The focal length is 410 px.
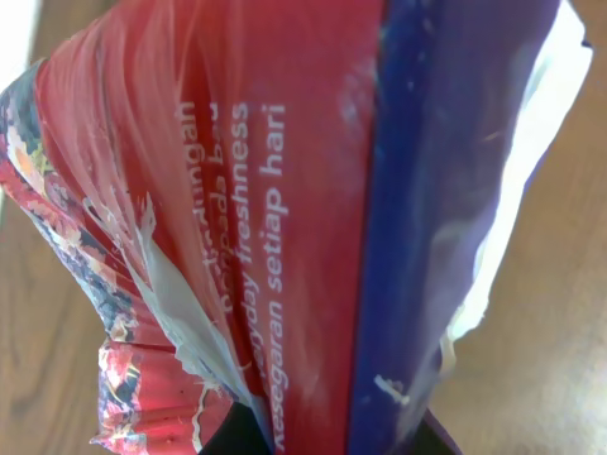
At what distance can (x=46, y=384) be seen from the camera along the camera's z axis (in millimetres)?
344

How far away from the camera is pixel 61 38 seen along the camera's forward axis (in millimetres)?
332

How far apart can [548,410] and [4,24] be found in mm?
456

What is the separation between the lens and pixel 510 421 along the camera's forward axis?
0.711 ft

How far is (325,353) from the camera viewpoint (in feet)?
0.205

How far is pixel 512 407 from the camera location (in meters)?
0.216

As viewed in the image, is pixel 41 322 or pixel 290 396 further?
pixel 41 322

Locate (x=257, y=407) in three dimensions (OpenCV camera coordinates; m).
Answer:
(-0.008, 0.030, 0.069)

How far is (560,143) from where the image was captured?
20.6cm

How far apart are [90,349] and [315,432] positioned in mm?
318

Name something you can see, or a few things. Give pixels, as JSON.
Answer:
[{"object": "red-and-blue packet", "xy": [287, 190]}]

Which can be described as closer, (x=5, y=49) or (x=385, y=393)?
(x=385, y=393)

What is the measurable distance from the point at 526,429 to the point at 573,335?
5.6 cm

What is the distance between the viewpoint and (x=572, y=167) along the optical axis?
205 millimetres

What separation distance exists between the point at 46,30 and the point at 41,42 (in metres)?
0.010

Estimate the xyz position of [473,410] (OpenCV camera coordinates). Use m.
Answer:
(0.094, 0.101, 0.223)

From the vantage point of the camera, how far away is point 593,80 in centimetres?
20.0

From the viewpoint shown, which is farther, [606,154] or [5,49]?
[5,49]
